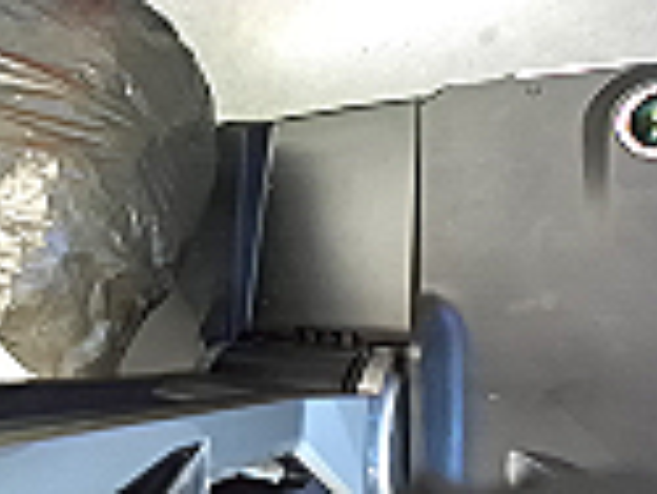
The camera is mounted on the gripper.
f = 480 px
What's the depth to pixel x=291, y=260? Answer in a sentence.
The camera is 0.509 metres from pixel x=291, y=260.

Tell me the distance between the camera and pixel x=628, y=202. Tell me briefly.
About 0.369 metres from the camera.

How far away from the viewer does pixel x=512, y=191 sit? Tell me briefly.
Around 0.398 metres.

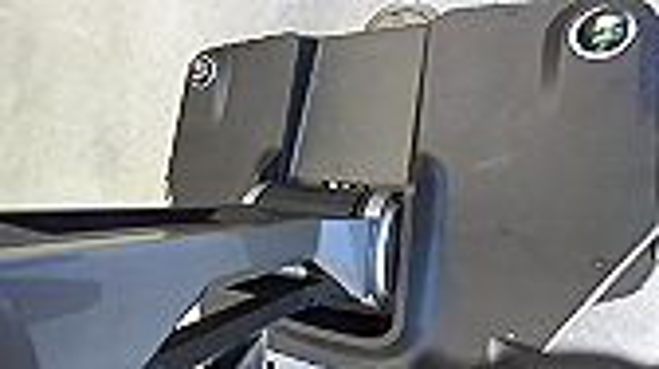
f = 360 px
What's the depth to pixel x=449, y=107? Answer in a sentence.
The camera is 0.409 metres from pixel x=449, y=107.

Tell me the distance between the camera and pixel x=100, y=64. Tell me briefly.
About 1.139 metres from the camera.

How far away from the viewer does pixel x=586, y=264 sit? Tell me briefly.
Around 0.330 metres.

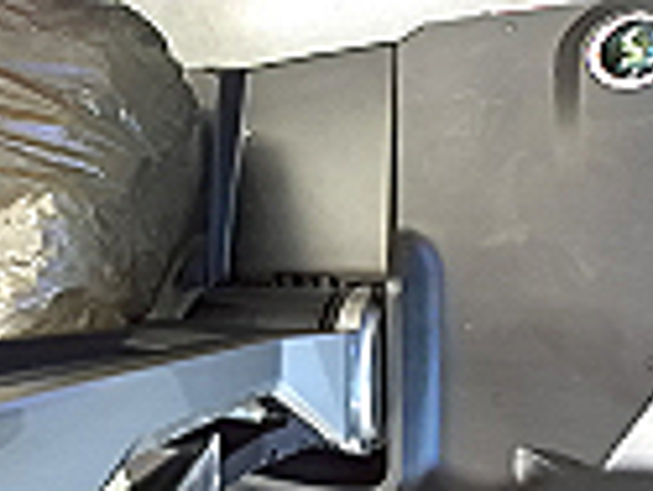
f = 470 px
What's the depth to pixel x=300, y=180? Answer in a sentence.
The camera is 0.494 metres from pixel x=300, y=180.

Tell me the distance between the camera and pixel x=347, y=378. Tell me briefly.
About 0.332 metres from the camera.

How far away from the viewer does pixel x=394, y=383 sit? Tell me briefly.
Around 0.360 metres.

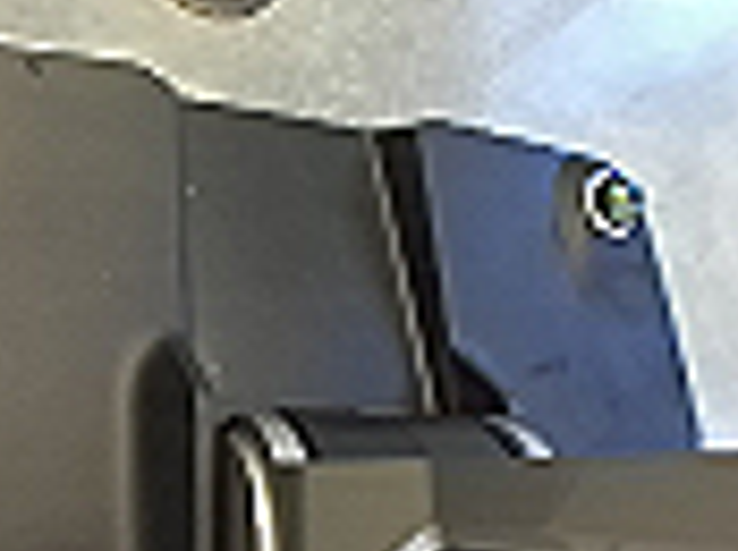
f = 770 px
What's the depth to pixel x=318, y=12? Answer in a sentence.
The camera is 0.925 metres from pixel x=318, y=12.

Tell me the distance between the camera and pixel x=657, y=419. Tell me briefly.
About 0.625 metres from the camera.

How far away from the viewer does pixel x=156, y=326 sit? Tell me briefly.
Around 0.435 metres.

